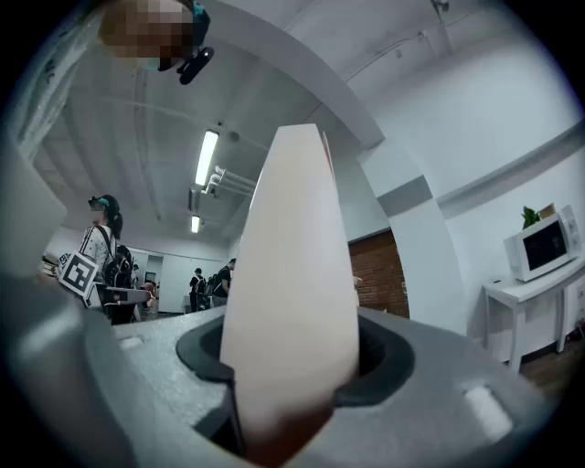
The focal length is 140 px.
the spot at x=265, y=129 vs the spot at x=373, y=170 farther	the spot at x=265, y=129
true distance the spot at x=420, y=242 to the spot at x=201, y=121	2.79 metres
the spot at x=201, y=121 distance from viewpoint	1.38 metres
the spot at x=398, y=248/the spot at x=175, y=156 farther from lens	the spot at x=175, y=156
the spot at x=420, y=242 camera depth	0.82 metres
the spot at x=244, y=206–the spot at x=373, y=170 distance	3.23 metres
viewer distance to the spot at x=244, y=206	3.58 metres
